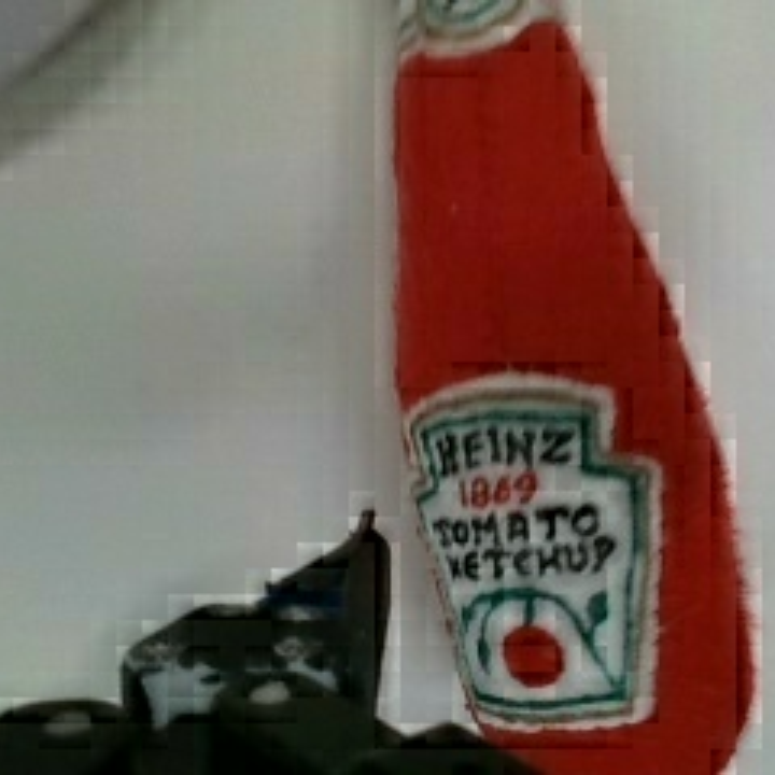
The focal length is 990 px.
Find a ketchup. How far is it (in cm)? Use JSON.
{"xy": [537, 402], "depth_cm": 17.5}
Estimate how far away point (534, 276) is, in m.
0.174
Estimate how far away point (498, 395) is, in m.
0.176
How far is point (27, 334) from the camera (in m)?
0.220
